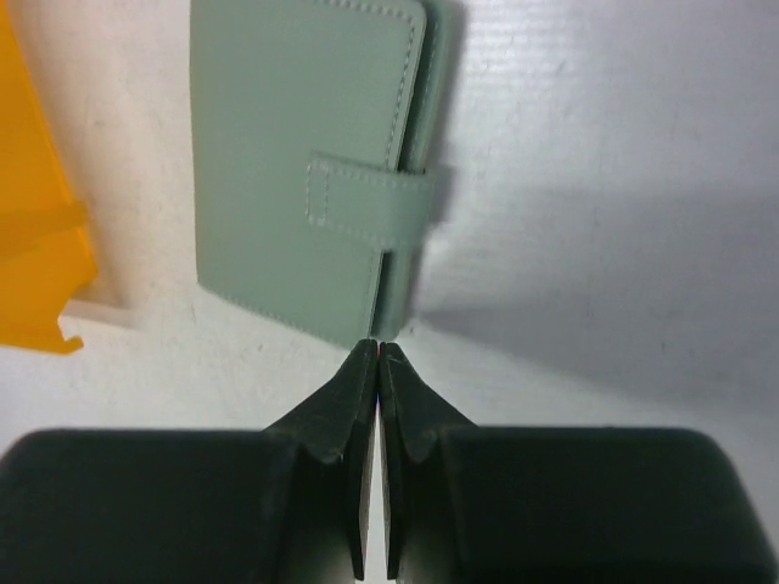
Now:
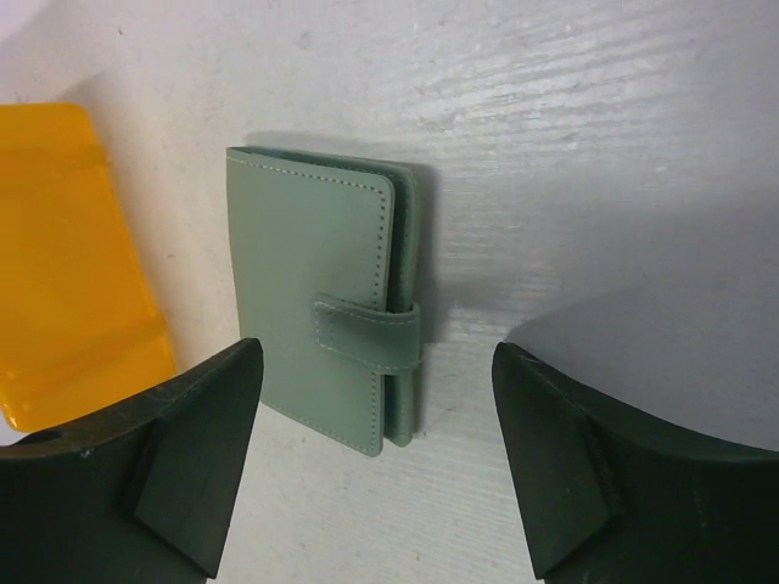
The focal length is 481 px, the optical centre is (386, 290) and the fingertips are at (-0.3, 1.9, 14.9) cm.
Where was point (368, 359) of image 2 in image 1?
[368, 233]
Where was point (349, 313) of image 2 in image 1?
[351, 176]
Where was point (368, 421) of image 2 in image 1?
[355, 310]
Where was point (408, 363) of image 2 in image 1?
[414, 238]
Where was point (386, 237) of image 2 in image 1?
[410, 79]
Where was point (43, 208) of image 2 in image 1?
out of view
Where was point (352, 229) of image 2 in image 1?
[366, 69]
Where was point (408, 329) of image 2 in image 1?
[421, 195]
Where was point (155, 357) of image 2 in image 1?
[71, 252]
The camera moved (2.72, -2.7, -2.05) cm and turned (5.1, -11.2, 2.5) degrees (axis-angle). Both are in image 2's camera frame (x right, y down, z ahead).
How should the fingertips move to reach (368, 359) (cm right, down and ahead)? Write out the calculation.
In image 1: (368, 233)
Lens distortion: small
With the camera's turn undone = (368, 233) rotated by (-5.1, 11.2, -2.5) degrees = (461, 275)
Parallax in x = 461 - 368 = 93 px
Pixels from centre = 461 - 386 = 75 px
Depth = (focal length * move right - pixels from centre * move ahead) / parallax = (481 * 2.72 - 75 * (-2.05)) / 93 = (1308.32 - (-153.75)) / 93 = 1462.07 / 93 = 15.7 cm
Right of the camera = (x - centre x) * depth / focal length = (368 - 386) * 15.7 / 481 = -0.6 cm
Down from the camera = (y - centre y) * depth / focal length = (359 - 290) * 15.7 / 481 = 2.3 cm
Offset = (right, down, depth) - fingertips = (-0.6, 2.3, 15.7) - (-0.3, 1.9, 14.9) = (-0.3, 0.4, 0.8) cm
Between the fingers? yes
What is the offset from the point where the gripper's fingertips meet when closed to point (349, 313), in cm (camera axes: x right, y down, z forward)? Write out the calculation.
In image 1: (351, 176)
Lens distortion: small
With the camera's turn undone = (351, 176) rotated by (-5.1, 11.2, -2.5) degrees = (441, 220)
Parallax in y = 220 - 313 = -93 px
Pixels from centre = 220 - 290 = -70 px
Depth = (focal length * move down - pixels from centre * move ahead) / parallax = (481 * (-2.7) - (-70) * (-2.05)) / (-93) = (-1298.7 - 143.5) / (-93) = -1442.2 / (-93) = 15.5 cm
Right of the camera = (x - centre x) * depth / focal length = (349 - 386) * 15.5 / 481 = -1.2 cm
Down from the camera = (y - centre y) * depth / focal length = (313 - 290) * 15.5 / 481 = 0.7 cm
Offset = (right, down, depth) - fingertips = (-1.2, 0.7, 15.5) - (-0.3, 1.9, 14.9) = (-0.9, -1.2, 0.6) cm
Between the fingers? maybe
